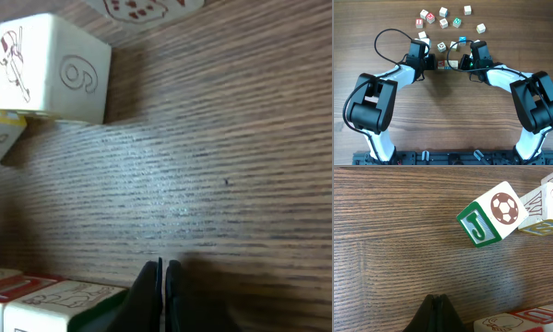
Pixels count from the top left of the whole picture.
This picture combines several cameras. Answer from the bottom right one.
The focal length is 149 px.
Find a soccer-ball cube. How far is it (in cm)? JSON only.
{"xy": [491, 213], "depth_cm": 8.8}
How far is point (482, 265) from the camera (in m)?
0.116
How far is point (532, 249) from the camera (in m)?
0.135
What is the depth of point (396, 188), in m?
0.105
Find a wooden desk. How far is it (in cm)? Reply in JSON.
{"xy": [382, 236], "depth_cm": 9.7}
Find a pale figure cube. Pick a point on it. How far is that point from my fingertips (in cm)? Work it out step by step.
Where the fingertips would meet: at (436, 302), depth ~ 9.5 cm
Pale figure cube: at (549, 206), depth ~ 10.7 cm
Forward = object depth - fingertip depth = 10.7 - 9.5 = 1.2 cm
Right of the fingertips ~ 8.2 cm
Down from the fingertips ~ -6.5 cm
Distance = sqrt(forward**2 + right**2 + down**2) = sqrt(1.2**2 + 8.2**2 + (-6.5)**2) = 10.5 cm
